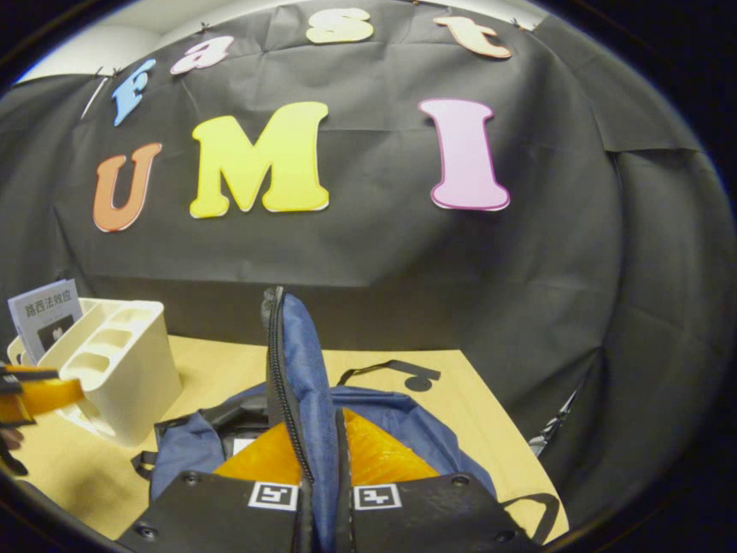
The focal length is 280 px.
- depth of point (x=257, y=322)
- Approximately 59.6cm
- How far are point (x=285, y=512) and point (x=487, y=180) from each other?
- Approximately 60.1cm
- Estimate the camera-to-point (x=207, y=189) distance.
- Approximately 53.7cm
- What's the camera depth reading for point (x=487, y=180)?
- Approximately 50.1cm
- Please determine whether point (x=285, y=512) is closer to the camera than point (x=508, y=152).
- Yep
